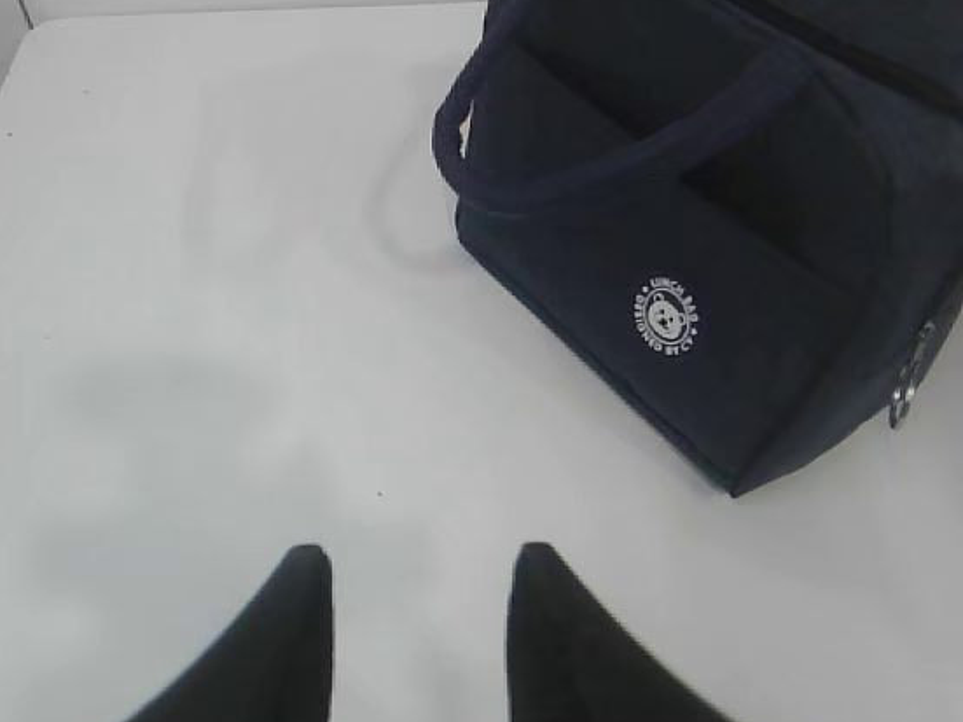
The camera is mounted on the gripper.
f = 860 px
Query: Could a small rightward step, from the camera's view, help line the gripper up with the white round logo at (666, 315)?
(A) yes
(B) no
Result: (A)
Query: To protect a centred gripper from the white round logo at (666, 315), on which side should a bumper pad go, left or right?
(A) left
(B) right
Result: (B)
